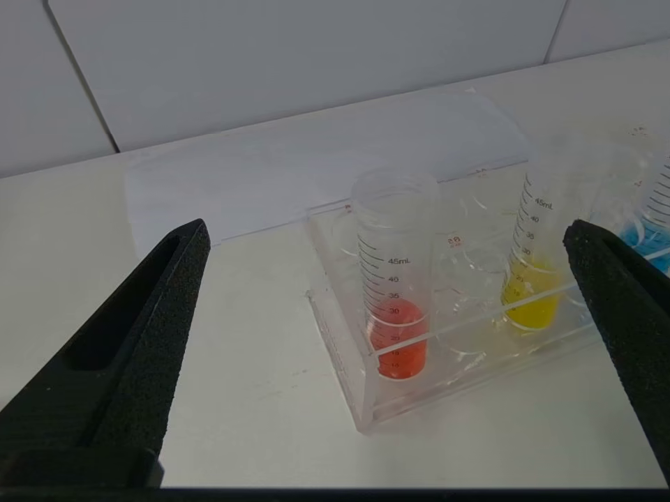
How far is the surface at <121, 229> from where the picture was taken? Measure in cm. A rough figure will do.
31 centimetres
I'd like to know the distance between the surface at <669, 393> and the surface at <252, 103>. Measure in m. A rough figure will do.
0.34 metres
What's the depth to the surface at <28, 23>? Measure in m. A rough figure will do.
0.27 metres
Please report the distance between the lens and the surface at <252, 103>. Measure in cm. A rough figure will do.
36 centimetres
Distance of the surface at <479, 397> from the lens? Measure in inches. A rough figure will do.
9 inches
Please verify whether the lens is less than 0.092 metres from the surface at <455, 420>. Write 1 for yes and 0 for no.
0
